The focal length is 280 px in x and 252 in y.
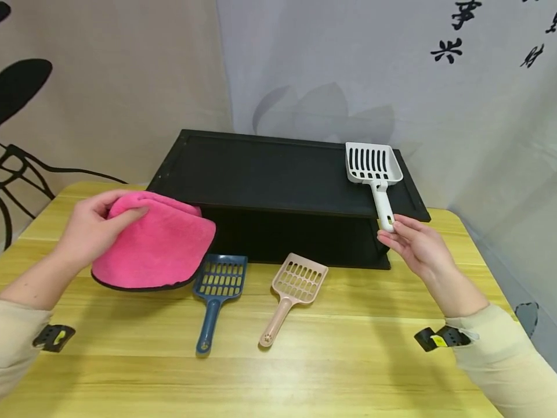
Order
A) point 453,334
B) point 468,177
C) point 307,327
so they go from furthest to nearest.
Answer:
1. point 468,177
2. point 307,327
3. point 453,334

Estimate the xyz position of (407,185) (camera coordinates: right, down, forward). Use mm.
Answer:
(238, -47, 494)

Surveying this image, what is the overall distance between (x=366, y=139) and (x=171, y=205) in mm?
411

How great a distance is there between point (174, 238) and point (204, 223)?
0.157ft

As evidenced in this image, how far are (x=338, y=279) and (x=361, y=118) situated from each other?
1.187 ft

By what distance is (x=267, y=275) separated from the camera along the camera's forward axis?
55.9 cm

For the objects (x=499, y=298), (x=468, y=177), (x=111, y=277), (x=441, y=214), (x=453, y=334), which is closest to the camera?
(x=453, y=334)

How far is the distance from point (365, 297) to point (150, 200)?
42.2 centimetres

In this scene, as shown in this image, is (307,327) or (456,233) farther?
(456,233)

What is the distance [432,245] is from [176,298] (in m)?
0.43

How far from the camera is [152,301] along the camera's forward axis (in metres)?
0.50

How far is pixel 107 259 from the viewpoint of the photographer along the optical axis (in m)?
0.38

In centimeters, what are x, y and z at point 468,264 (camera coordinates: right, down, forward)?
(41.3, 13.4, 57.0)

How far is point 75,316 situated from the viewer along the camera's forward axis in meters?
0.47

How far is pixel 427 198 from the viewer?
695mm

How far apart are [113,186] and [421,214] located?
70.8 cm

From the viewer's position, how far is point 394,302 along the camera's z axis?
0.52m

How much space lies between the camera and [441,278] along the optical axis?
1.075ft

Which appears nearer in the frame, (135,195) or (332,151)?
(135,195)

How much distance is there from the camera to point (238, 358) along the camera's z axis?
1.451 ft

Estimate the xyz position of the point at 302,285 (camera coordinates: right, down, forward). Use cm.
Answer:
(4.8, 16.5, 53.9)

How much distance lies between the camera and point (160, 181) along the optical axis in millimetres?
463

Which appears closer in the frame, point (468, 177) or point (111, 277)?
point (111, 277)
